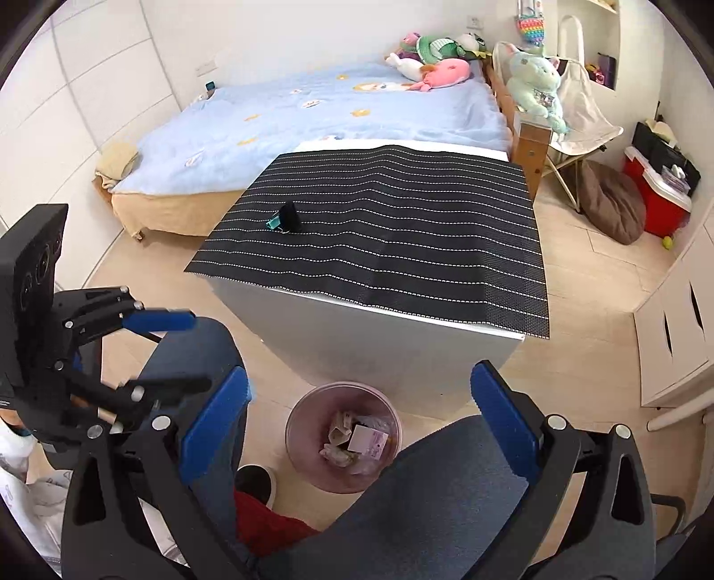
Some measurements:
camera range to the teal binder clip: 0.327m
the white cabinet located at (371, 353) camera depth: 0.342m
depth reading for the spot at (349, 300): 0.251m
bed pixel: (313, 112)
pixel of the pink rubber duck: not in view
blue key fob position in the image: no blue key fob visible
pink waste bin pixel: (296, 440)
